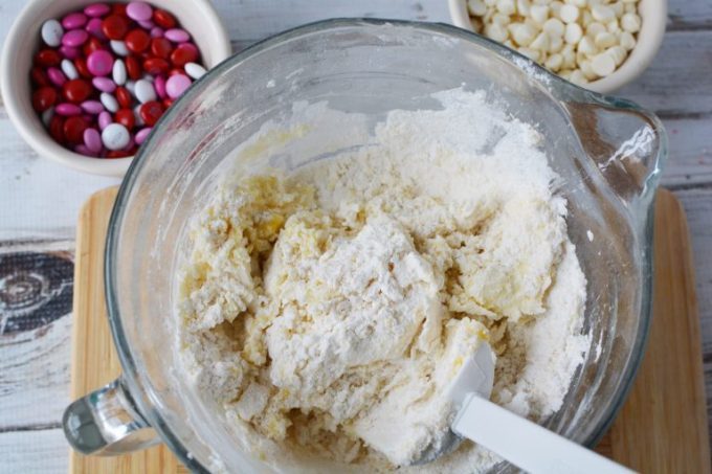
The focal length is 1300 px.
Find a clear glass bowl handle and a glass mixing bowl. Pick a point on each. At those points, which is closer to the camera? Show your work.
Clear glass bowl handle: pixel (107, 423), depth ≈ 53.6 cm
Glass mixing bowl: pixel (374, 87), depth ≈ 60.8 cm
Comparison: 53.6 < 60.8
Closer: clear glass bowl handle
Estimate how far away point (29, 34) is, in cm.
67.0
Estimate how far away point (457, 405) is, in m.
0.545
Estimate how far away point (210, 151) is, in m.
0.594
